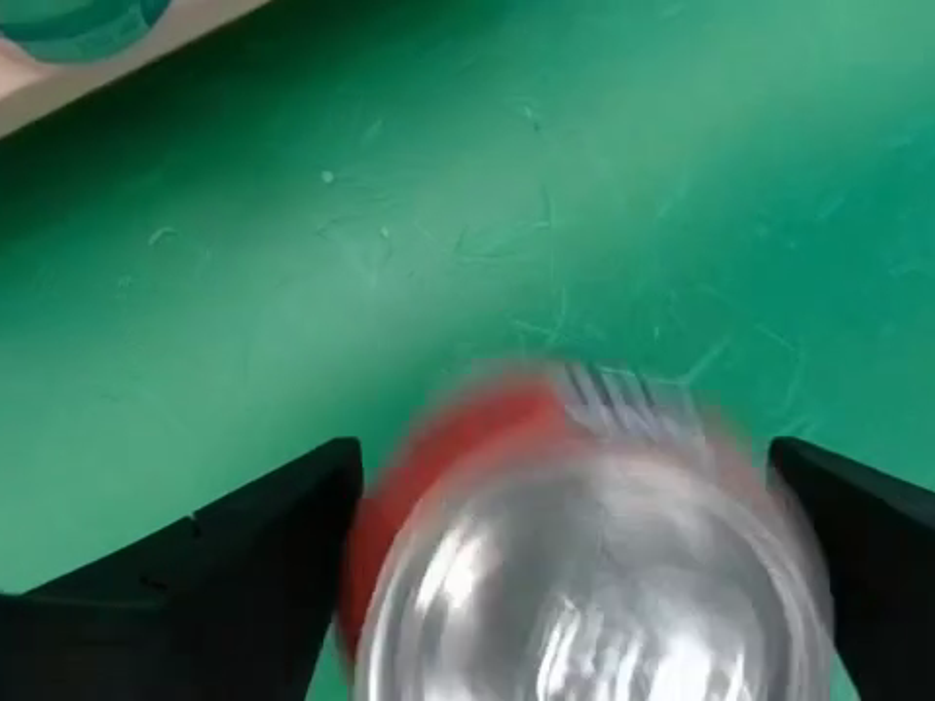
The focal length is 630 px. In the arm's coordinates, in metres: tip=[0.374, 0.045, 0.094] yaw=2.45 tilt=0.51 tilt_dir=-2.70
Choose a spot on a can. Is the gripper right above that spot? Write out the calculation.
Can: pixel (583, 557)
Spot straight below the gripper: (566, 467)
Offset right in the picture ≈ -0.009 m (measured in the arm's xy plane; from this camera angle, the point appears right of the landing spot)
Offset up in the picture ≈ -0.008 m
Picture right, in the arm's axes = (cos(yaw), sin(yaw)) = (cos(2.45), sin(2.45)) = (-0.770, 0.638)
Picture up, in the arm's axes = (-sin(yaw), cos(yaw)) = (-0.638, -0.770)
Move = offset right * picture right + offset up * picture up = -0.009 * (-0.770, 0.638) + (-0.008) * (-0.638, -0.770) = (0.012, 0.000) m
New position = tip + move = (0.374, 0.045) + (0.012, 0.000) = (0.386, 0.045) m
Length of the move = sqrt(0.012^2 + 0.000^2) = 0.012 m
Lined up (within 0.02 m)? 0.012 < 0.02, so yes
